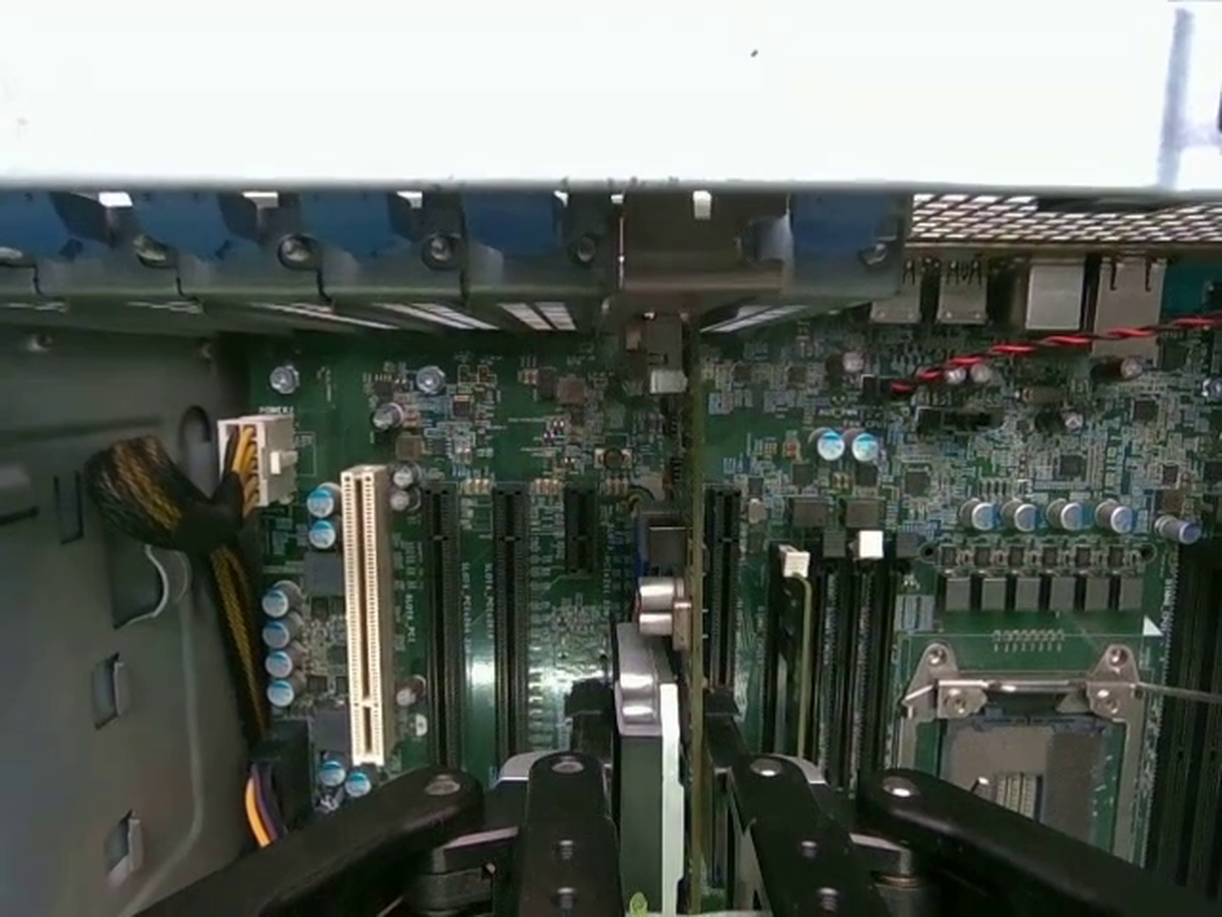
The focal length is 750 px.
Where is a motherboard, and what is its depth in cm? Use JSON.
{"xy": [990, 516], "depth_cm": 21.8}
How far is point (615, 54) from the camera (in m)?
0.063
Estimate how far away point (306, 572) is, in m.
0.217
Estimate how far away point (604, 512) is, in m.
0.221
